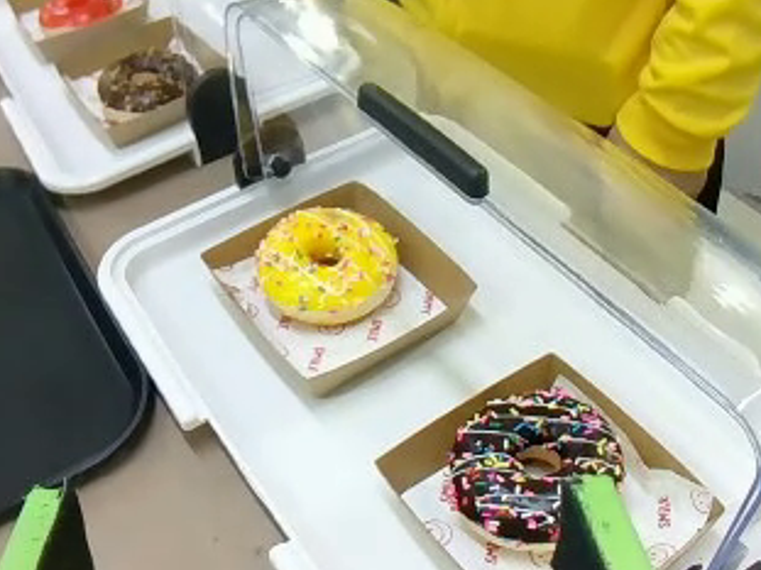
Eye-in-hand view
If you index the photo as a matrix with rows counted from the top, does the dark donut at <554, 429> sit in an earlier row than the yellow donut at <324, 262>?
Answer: no
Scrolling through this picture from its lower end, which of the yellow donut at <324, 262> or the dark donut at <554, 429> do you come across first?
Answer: the dark donut
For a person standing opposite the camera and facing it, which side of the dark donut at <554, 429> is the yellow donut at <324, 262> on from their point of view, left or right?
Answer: right
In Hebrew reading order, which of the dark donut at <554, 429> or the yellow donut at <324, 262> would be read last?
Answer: the yellow donut
